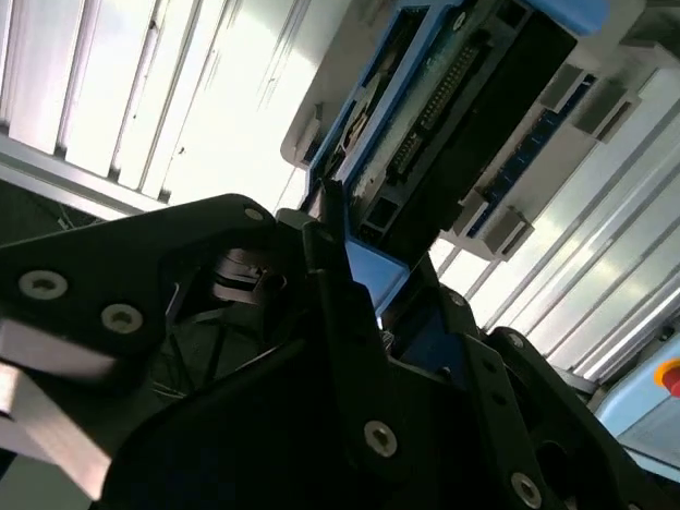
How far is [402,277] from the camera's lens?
0.402 feet

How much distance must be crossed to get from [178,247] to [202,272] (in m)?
0.018

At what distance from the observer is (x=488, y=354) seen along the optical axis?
0.099 meters

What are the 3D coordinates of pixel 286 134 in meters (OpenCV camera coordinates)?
(-0.040, -0.089, 0.318)

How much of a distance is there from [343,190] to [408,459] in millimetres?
95

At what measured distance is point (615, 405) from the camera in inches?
17.36

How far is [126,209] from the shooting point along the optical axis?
0.349m

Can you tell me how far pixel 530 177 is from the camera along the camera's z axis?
339 millimetres

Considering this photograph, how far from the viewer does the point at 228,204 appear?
0.344 feet

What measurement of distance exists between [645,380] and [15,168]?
589 mm

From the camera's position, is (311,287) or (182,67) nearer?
(311,287)

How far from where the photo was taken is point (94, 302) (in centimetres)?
6.5

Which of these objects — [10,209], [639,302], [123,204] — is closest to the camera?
[123,204]

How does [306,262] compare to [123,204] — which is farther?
[123,204]

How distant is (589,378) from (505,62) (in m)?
0.470

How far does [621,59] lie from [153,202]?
36.1 centimetres

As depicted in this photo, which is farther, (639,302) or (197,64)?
(639,302)

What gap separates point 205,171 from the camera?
335 mm

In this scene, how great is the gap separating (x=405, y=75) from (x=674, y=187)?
0.347 metres

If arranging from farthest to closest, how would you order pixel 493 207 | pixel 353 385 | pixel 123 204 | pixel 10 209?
pixel 10 209 > pixel 123 204 > pixel 493 207 > pixel 353 385

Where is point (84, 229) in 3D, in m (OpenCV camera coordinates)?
(-0.046, -0.005, 0.077)

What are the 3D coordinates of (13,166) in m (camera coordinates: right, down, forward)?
(-0.248, -0.068, 0.324)

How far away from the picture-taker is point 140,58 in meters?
0.292
